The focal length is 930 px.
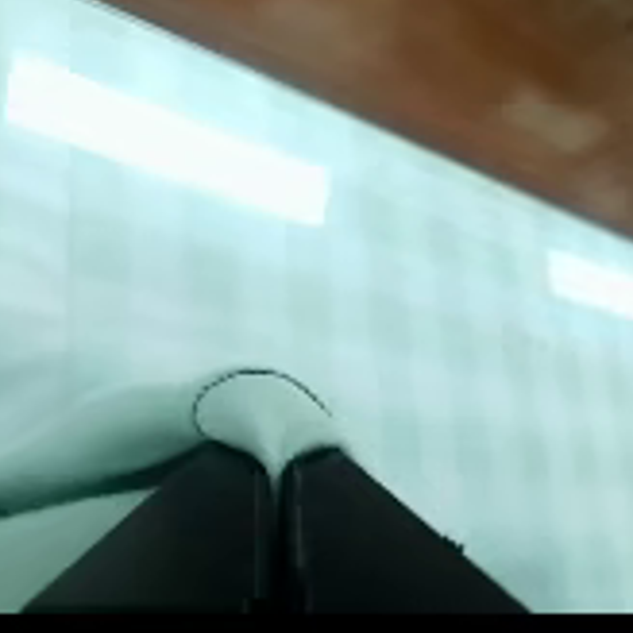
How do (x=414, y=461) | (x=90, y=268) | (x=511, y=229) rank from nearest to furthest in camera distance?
(x=90, y=268)
(x=414, y=461)
(x=511, y=229)

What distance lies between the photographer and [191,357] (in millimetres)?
521

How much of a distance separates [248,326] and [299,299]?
0.051m

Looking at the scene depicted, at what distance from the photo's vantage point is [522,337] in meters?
0.774

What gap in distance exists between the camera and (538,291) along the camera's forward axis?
2.671 ft

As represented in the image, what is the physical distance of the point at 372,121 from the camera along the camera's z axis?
0.715m

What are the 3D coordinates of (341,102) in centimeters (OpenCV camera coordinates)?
(1.9, -16.1, 69.5)

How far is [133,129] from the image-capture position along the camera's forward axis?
54.2cm

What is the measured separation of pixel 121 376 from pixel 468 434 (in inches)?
11.61

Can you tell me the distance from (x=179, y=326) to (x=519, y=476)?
0.317 metres

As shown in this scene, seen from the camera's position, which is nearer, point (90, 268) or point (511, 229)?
point (90, 268)

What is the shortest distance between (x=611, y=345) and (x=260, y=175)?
433mm

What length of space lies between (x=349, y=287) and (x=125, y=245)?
0.180 meters

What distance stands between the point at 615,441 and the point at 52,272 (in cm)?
55.1

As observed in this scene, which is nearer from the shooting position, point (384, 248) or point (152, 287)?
point (152, 287)

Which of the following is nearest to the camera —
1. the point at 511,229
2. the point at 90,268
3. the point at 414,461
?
the point at 90,268

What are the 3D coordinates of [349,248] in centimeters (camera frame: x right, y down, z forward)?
(2.3, -4.7, 64.9)

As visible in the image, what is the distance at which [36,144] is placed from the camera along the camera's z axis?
0.491 metres

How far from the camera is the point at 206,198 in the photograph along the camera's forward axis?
567 millimetres

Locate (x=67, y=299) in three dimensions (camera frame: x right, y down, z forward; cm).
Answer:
(-12.9, -0.9, 47.6)

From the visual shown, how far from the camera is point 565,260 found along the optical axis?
86.4cm

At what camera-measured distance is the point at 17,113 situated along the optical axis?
489mm
